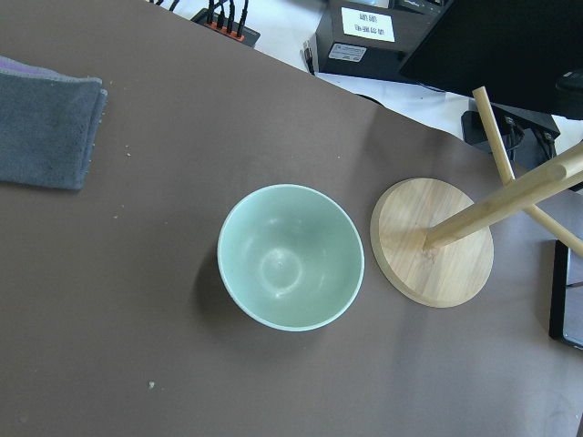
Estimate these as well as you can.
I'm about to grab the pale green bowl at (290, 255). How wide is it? 5.2 inches.
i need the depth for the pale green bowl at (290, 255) 16.5 inches.
